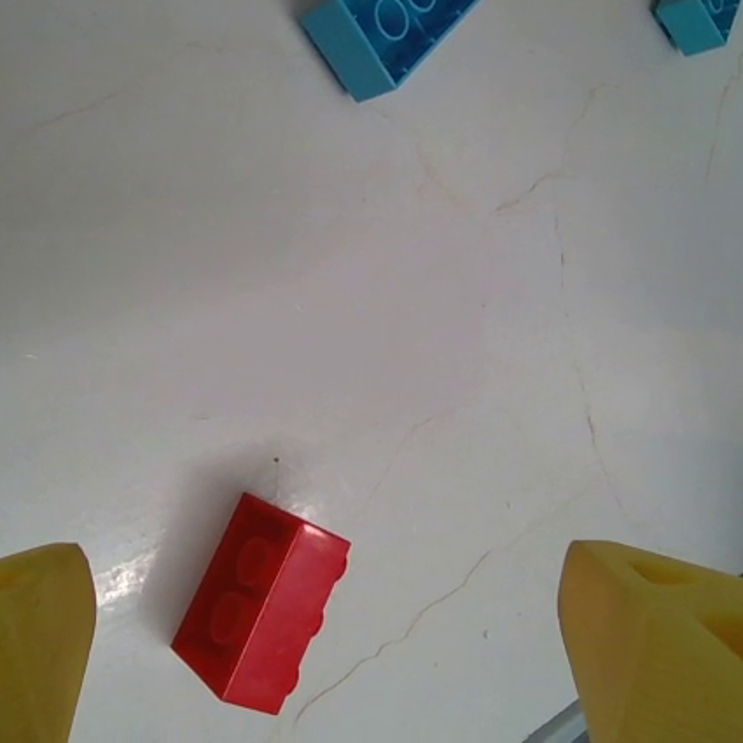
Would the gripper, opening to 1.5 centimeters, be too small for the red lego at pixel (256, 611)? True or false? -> true
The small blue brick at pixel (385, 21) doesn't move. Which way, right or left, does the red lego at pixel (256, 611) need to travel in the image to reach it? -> right
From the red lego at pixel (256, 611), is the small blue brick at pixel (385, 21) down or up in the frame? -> up
